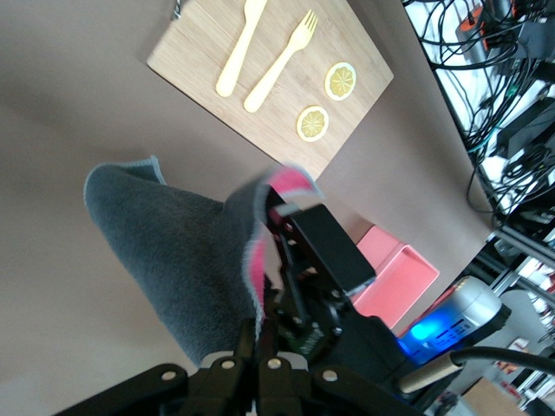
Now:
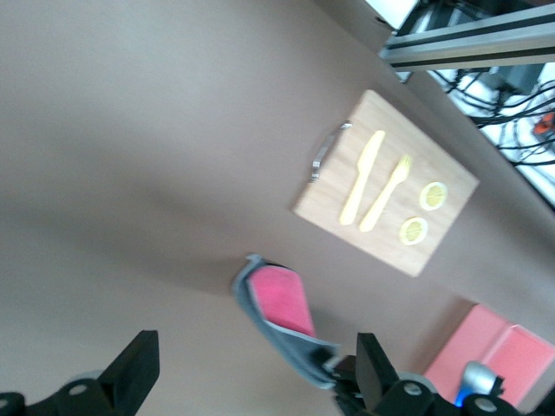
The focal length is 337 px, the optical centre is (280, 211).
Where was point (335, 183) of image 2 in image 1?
[208, 28]
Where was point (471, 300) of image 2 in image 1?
[369, 220]
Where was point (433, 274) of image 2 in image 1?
[331, 183]
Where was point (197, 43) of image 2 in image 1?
out of view
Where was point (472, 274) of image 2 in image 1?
[373, 189]
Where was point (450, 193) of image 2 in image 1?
[360, 83]
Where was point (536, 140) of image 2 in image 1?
[459, 38]
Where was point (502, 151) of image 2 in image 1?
[424, 45]
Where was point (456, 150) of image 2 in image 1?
[373, 26]
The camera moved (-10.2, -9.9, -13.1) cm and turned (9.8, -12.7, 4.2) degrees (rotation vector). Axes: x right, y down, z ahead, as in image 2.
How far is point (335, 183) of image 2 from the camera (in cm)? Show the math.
Same point in image 1: (208, 28)
Lens distortion: small
Corrected for the turn = (208, 28) rotated by (-9.8, 12.7, -4.2) degrees = (276, 103)
Parallax in y = 103 - 183 = -80 px
Pixels from centre = 103 - 211 = -108 px
Depth = (focal length * move down - pixels from centre * move ahead) / parallax = (337 * (-9.9) - (-108) * (-13.1)) / (-80) = (-3336.3 - 1414.8) / (-80) = -4751.1 / (-80) = 59.4 cm
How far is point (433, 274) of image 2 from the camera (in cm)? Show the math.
Same point in image 1: (331, 183)
Lens distortion: small
Corrected for the turn = (331, 183) rotated by (-9.8, 12.7, -4.2) degrees = (411, 234)
Parallax in y = 234 - 274 = -40 px
Pixels from centre = 234 - 211 = 23 px
Depth = (focal length * move down - pixels from centre * move ahead) / parallax = (337 * (-9.9) - 23 * (-13.1)) / (-40) = (-3336.3 - (-301.3)) / (-40) = -3035 / (-40) = 75.9 cm
